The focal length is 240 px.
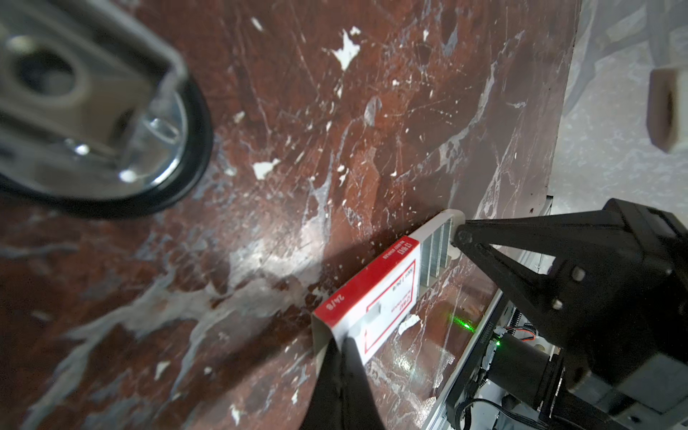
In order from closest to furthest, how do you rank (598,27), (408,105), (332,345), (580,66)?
(332,345) → (408,105) → (598,27) → (580,66)

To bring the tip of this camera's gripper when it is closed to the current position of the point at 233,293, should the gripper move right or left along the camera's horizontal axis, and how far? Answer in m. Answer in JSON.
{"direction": "left", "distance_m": 0.035}

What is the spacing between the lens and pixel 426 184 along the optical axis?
0.144 meters

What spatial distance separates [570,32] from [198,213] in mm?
431

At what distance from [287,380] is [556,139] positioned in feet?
1.594

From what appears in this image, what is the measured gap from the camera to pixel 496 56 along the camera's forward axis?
0.553ft

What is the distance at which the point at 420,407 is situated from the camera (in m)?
0.225

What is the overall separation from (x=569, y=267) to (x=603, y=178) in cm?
41.7

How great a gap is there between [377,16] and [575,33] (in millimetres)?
381

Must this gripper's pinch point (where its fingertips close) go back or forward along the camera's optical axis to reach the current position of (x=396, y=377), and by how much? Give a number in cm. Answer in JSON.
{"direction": "forward", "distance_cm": 8.2}

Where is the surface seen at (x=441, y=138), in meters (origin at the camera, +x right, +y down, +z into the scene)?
(0.058, -0.042, 0.143)

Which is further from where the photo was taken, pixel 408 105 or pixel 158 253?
pixel 408 105

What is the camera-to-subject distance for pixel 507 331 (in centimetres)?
34.1

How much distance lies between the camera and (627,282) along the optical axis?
0.367 feet

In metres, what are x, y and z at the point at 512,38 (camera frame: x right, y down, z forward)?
(0.127, -0.123, 0.180)

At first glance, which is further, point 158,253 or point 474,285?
point 474,285

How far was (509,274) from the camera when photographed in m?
0.155

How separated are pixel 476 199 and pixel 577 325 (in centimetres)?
10.1

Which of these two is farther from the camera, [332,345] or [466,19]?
[466,19]

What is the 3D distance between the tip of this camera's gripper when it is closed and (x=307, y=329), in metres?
0.018

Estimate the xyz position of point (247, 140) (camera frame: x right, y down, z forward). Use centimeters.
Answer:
(-2.8, -2.0, 7.1)

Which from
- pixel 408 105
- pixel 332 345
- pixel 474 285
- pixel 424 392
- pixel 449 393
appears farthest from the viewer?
pixel 449 393

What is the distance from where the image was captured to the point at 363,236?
4.53 inches

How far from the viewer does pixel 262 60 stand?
6.8 centimetres

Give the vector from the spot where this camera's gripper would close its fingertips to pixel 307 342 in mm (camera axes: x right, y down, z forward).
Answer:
(-15, 1, 12)

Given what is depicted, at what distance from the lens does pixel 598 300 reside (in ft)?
0.400

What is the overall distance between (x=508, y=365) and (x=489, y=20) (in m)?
0.344
